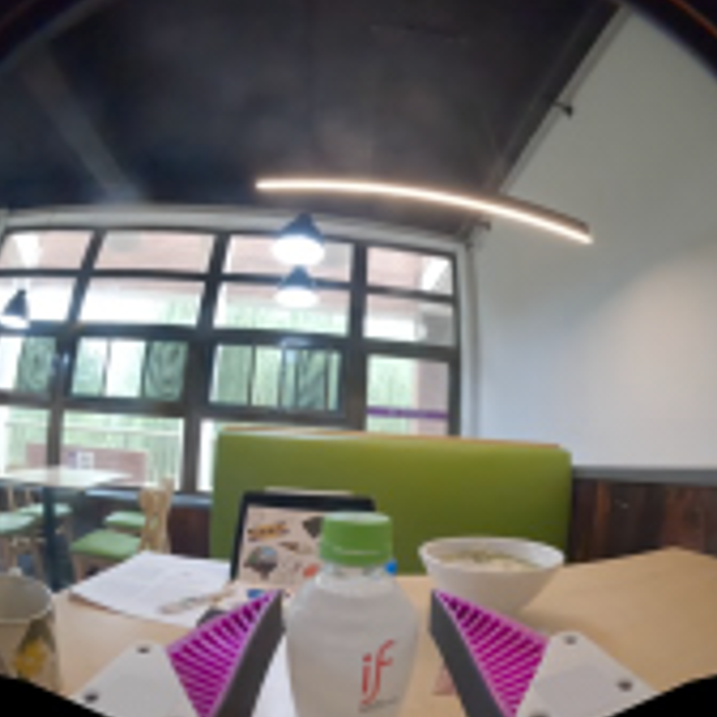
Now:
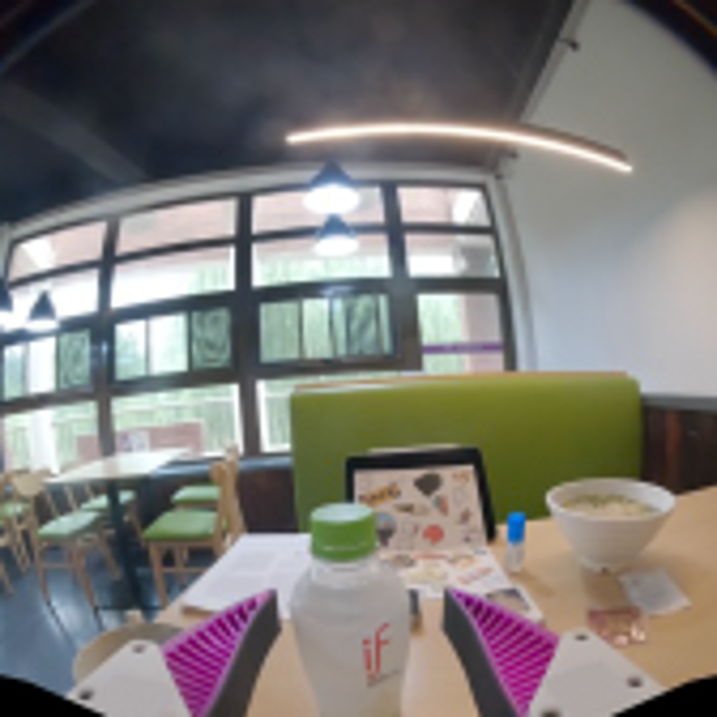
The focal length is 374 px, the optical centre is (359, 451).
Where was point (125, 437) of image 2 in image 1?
[73, 453]
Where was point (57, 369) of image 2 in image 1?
[20, 370]
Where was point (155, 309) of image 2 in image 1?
[120, 331]
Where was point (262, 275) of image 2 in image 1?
[229, 316]
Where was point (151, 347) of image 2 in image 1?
[109, 369]
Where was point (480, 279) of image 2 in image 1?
[434, 347]
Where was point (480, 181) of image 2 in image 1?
[450, 250]
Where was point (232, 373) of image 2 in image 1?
[180, 408]
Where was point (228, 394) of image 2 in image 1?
[175, 429]
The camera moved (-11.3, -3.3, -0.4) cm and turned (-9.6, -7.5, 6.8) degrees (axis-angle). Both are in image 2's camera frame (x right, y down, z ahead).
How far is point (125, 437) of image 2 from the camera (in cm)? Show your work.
Same point in image 1: (73, 453)
Lens distortion: too large to triangulate
Estimated depth: about 283.9 cm
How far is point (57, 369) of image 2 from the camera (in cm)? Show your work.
Same point in image 1: (20, 370)
Lens distortion: too large to triangulate
Estimated depth: about 259.5 cm
